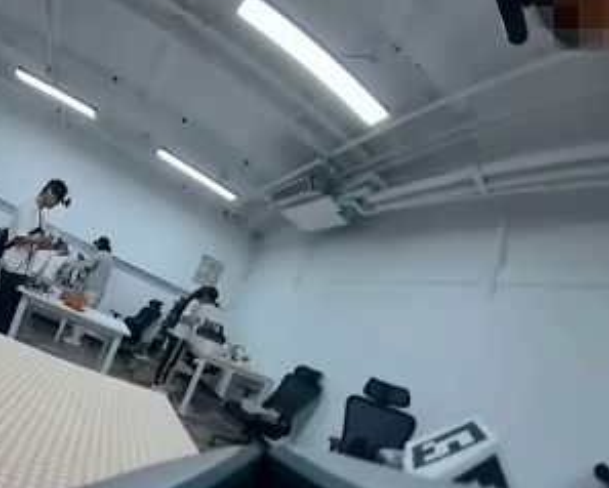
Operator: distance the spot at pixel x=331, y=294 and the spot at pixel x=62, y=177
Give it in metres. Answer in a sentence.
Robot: My estimate is 4.33 metres.
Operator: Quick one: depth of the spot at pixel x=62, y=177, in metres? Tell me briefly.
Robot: Estimated at 3.90 metres.
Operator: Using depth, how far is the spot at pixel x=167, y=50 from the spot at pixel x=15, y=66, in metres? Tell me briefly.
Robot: Looks like 2.69 metres.
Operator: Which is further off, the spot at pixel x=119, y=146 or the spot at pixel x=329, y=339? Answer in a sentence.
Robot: The spot at pixel x=119, y=146 is the more distant one.
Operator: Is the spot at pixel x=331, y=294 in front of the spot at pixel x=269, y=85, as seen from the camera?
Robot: no
